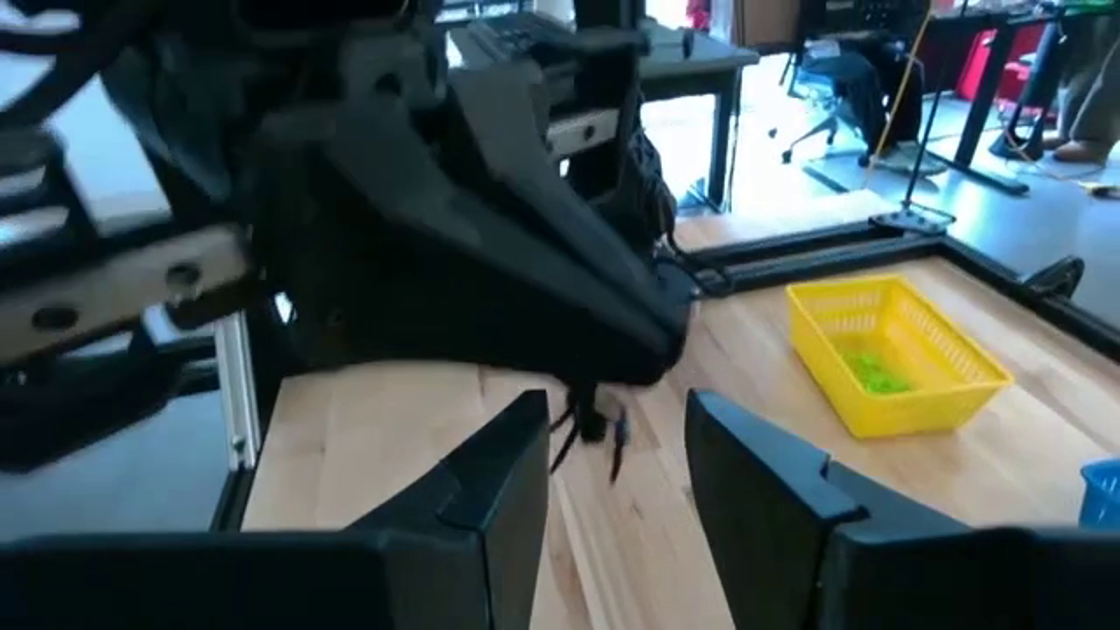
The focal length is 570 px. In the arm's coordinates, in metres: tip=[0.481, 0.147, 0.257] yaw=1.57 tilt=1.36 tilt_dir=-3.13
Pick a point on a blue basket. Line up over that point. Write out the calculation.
Blue basket: pixel (1094, 473)
Spot straight below the gripper: (625, 412)
Error right in the image ≈ 0.284 m
Error up in the image ≈ 0.150 m (as if seen from straight overhead; perspective puts the point's pixel below the landing spot)
Image right, in the arm's axes = (cos(yaw), sin(yaw)) = (cos(1.57), sin(1.57)) = (0.001, 1.000)
Image up, in the arm's axes = (-sin(yaw), cos(yaw)) = (-1.000, 0.001)
Move = error right · image right + error up · image up = 0.284 · (0.001, 1.000) + 0.150 · (-1.000, 0.001) = (-0.150, 0.284) m
New position = tip + move = (0.481, 0.147) + (-0.150, 0.284) = (0.331, 0.431) m
Length of the move = √((-0.150)² + 0.284²) = 0.321 m
Lined up already (within 0.02 m)? 0.321 ≥ 0.02, so no
